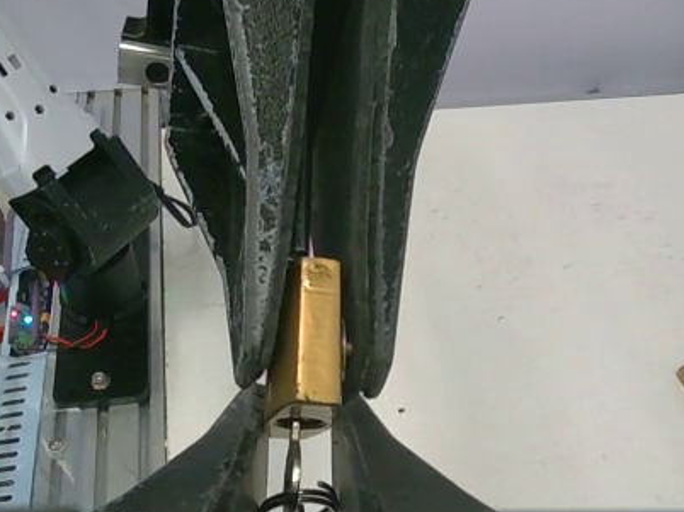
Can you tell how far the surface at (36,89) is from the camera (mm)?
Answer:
409 mm
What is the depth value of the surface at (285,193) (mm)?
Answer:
113 mm
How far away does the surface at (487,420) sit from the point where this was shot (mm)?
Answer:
479 mm
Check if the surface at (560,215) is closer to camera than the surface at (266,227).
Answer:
no
